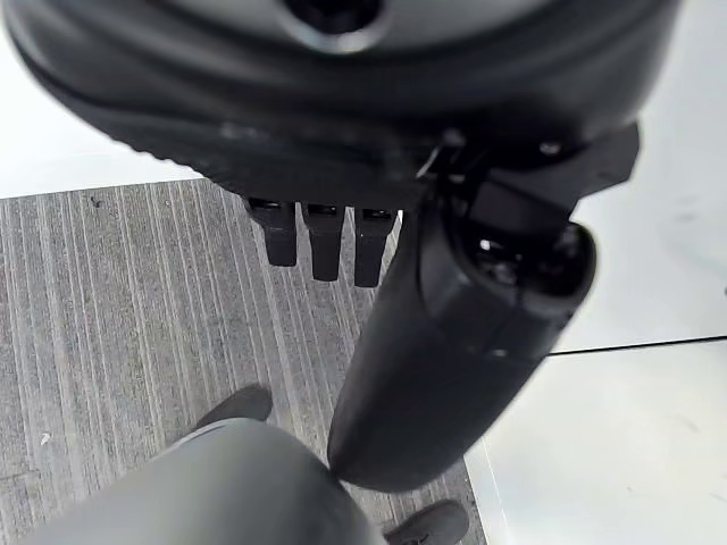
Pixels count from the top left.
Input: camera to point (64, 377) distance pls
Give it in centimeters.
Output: 51.1
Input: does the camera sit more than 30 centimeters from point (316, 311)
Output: yep
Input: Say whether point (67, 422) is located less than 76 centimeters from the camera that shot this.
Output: yep
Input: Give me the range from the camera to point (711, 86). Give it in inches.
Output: 8.0
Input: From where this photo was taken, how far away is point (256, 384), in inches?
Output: 22.4
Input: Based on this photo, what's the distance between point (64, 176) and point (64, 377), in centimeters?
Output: 31.6
